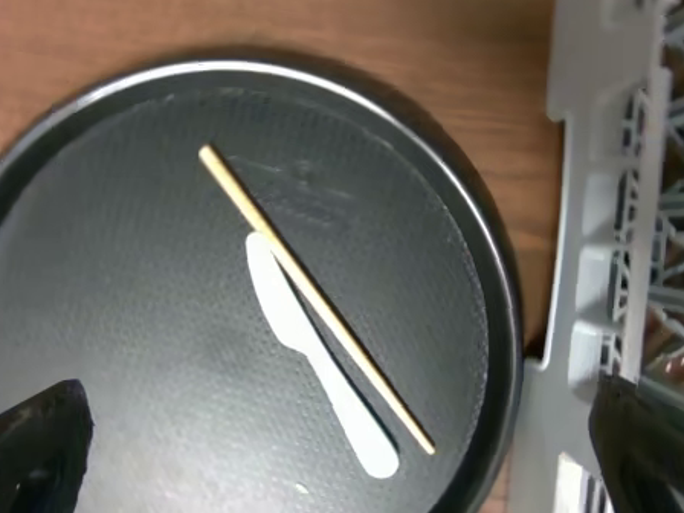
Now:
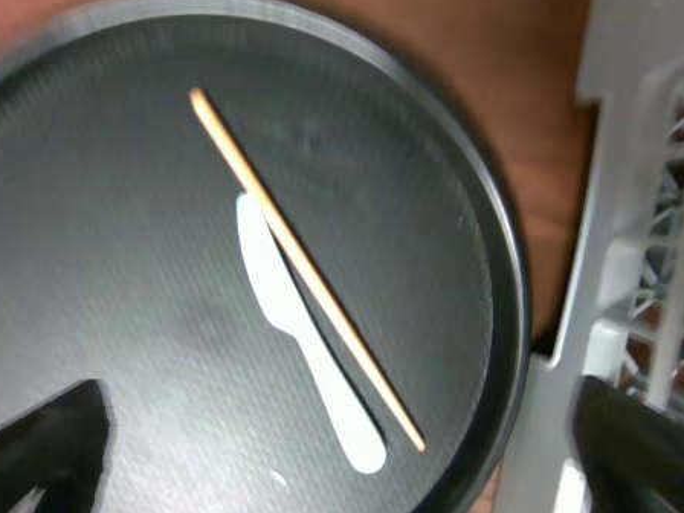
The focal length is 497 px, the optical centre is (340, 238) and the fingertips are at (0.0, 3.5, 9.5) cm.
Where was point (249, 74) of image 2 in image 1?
[249, 126]
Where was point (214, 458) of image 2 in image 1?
[240, 473]
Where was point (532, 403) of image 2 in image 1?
[529, 405]
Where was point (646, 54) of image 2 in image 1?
[596, 79]
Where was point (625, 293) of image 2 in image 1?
[597, 295]
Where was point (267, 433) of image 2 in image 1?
[287, 447]
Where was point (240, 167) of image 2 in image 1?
[247, 207]
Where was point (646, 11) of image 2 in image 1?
[594, 40]
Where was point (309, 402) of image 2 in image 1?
[323, 415]
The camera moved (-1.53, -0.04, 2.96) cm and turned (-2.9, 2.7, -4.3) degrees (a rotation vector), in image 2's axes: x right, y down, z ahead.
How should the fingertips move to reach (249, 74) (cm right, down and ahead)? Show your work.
Same point in image 1: (249, 126)
Lens distortion: small
With the camera's turn undone = (249, 126) rotated by (2.9, -2.7, 4.3) degrees = (233, 90)
Disparity in x = 233 - 249 = -16 px
Pixels from centre = 233 - 340 = -107 px
Depth = (focal length * move right - pixels from centre * move ahead) / disparity = (497 * (-1.53) - (-107) * 2.96) / (-16) = (-760.41 - (-316.72)) / (-16) = -443.69 / (-16) = 27.7 cm
Right of the camera = (x - centre x) * depth / focal length = (249 - 340) * 27.7 / 497 = -5.1 cm
Down from the camera = (y - centre y) * depth / focal length = (74 - 238) * 27.7 / 497 = -9.1 cm
From the fingertips = (right, down, depth) - fingertips = (-5.1, -9.1, 27.7) - (0.0, 3.5, 9.5) = (-5.1, -12.6, 18.2) cm
Between the fingers? no
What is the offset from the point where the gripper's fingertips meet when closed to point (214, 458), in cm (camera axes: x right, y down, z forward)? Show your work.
Same point in image 1: (240, 473)
Lens distortion: small
With the camera's turn undone = (240, 473) rotated by (2.9, -2.7, 4.3) degrees = (202, 437)
Disparity in y = 437 - 458 = -21 px
Pixels from centre = 437 - 238 = 199 px
Depth = (focal length * move down - pixels from centre * move ahead) / disparity = (497 * (-0.04) - 199 * 2.96) / (-21) = (-19.88 - 589.04) / (-21) = -608.92 / (-21) = 29.0 cm
Right of the camera: about -7.4 cm
Down from the camera: about 13.0 cm
From the fingertips = (right, down, depth) - fingertips = (-7.4, 13.0, 29.0) - (0.0, 3.5, 9.5) = (-7.4, 9.5, 19.5) cm
Between the fingers? no
